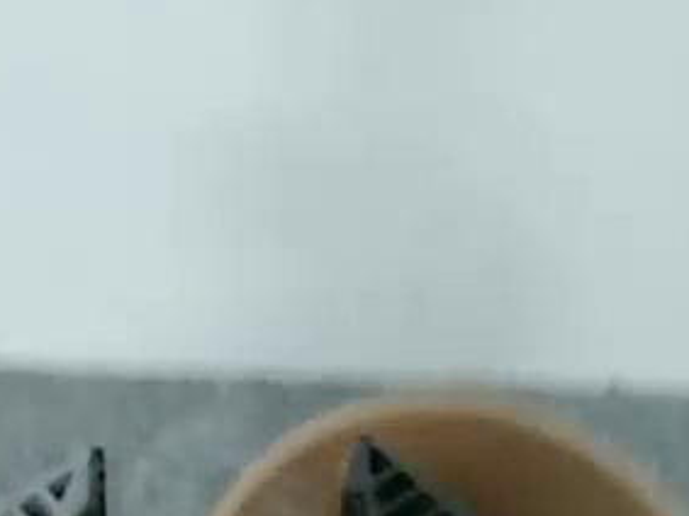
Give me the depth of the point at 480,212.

Depth: 31.2 cm.

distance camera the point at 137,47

26.3 cm or so.

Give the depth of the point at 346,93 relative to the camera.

It's about 27.6 cm away.

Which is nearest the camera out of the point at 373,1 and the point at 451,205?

The point at 373,1 is in front.

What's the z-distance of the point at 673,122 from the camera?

28.6 cm, roughly.

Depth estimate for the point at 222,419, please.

Depth: 34.8 cm.

